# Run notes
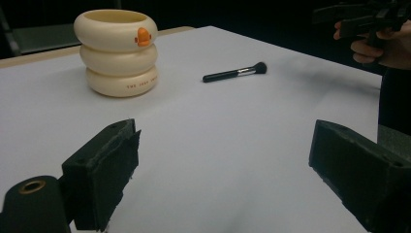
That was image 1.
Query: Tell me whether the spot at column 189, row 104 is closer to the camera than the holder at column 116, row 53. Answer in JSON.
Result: {"result": false}
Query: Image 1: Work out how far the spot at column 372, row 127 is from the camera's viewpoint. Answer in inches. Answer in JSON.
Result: {"result_in": 12.6}
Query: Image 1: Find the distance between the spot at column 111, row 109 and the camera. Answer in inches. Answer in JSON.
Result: {"result_in": 10.9}
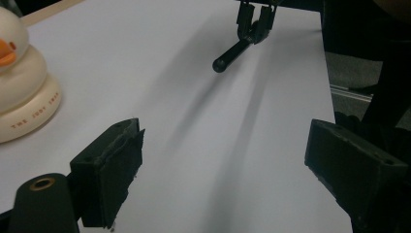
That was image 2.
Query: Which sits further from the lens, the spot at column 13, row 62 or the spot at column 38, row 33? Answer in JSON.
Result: {"result": "spot at column 38, row 33"}
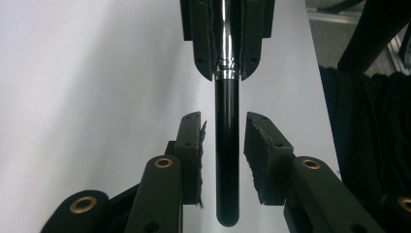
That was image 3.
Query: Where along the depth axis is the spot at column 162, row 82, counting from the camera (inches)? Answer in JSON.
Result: {"result_in": 7.9}
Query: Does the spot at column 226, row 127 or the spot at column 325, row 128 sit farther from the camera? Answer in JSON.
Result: {"result": "spot at column 325, row 128"}
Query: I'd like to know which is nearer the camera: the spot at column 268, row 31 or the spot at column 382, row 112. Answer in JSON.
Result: {"result": "spot at column 268, row 31"}
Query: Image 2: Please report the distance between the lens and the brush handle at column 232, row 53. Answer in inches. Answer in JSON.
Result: {"result_in": 7.4}
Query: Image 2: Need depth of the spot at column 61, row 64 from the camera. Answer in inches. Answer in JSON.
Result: {"result_in": 11.6}
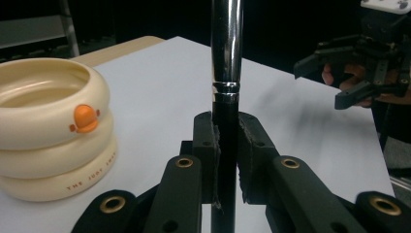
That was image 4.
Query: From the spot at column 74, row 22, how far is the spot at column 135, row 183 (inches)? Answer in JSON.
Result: {"result_in": 86.1}
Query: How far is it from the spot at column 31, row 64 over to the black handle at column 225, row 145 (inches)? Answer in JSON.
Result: {"result_in": 7.9}
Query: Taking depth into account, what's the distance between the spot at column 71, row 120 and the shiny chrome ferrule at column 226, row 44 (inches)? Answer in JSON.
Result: {"result_in": 5.0}
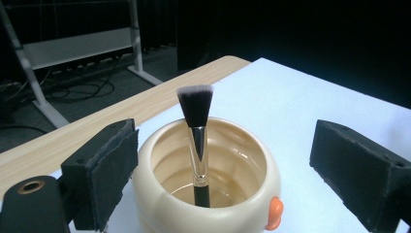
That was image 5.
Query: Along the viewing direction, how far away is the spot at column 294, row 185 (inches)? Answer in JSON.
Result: {"result_in": 9.9}
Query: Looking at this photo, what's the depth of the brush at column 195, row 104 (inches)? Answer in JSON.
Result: {"result_in": 6.1}
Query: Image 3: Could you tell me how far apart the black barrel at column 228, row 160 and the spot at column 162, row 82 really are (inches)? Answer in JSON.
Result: {"result_in": 5.2}
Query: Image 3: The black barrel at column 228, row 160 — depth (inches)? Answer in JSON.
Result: {"result_in": 3.5}
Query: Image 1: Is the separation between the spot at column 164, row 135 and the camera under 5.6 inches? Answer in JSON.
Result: {"result": false}
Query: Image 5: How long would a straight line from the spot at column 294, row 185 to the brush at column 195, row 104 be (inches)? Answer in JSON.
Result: {"result_in": 6.8}
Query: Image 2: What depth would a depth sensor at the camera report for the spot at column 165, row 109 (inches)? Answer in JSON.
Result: {"result_in": 9.7}
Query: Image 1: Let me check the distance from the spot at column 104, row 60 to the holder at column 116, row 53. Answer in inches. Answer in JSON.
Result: {"result_in": 0.7}
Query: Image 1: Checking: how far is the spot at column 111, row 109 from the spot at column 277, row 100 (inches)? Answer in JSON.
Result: {"result_in": 9.9}
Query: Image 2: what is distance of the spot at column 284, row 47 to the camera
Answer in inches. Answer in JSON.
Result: {"result_in": 14.0}
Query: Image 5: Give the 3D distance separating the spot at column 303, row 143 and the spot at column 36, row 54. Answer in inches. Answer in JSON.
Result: {"result_in": 62.1}
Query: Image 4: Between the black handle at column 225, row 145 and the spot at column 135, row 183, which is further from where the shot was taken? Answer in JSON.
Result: {"result": "spot at column 135, row 183"}
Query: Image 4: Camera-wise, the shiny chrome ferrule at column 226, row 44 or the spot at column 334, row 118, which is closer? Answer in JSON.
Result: {"result": "shiny chrome ferrule at column 226, row 44"}
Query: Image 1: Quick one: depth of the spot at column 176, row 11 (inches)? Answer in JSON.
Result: {"result_in": 55.4}
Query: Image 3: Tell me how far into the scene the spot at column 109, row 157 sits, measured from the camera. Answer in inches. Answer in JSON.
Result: {"result_in": 6.6}
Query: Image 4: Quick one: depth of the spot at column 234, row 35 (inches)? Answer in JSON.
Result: {"result_in": 3.4}
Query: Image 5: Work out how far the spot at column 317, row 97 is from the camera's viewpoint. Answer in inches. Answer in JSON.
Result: {"result_in": 16.4}
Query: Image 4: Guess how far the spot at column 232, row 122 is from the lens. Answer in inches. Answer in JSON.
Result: {"result_in": 3.8}
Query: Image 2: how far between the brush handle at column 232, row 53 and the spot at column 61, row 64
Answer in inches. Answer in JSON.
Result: {"result_in": 9.9}
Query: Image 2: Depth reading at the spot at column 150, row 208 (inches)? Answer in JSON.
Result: {"result_in": 6.7}
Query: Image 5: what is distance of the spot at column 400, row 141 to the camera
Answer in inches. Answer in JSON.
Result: {"result_in": 13.0}
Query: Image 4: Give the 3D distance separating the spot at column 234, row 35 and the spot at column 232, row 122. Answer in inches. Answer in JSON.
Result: {"result_in": 1.5}
